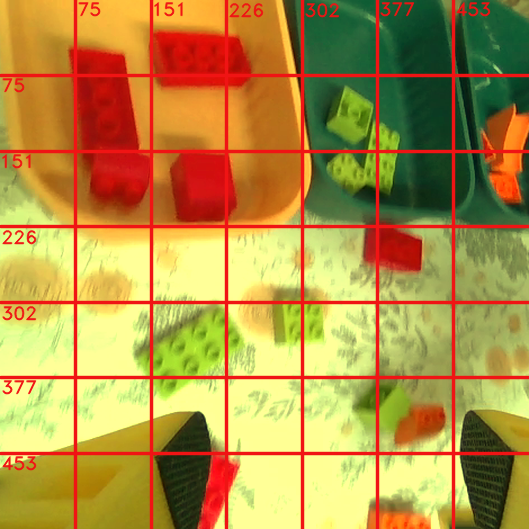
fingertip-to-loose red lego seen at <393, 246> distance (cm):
28.7
